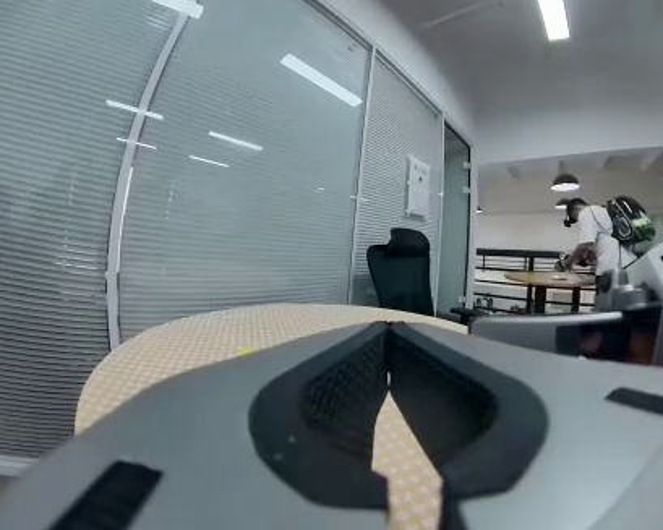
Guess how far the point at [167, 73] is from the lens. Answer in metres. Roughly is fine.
about 0.6 metres
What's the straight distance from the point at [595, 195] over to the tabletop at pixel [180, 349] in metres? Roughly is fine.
about 4.7 metres
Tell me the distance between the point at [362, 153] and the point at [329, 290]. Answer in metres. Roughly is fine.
about 0.8 metres
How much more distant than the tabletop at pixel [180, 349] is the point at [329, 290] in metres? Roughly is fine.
about 0.8 metres
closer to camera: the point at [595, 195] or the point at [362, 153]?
the point at [362, 153]
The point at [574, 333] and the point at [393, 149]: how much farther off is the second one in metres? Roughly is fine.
about 1.4 metres
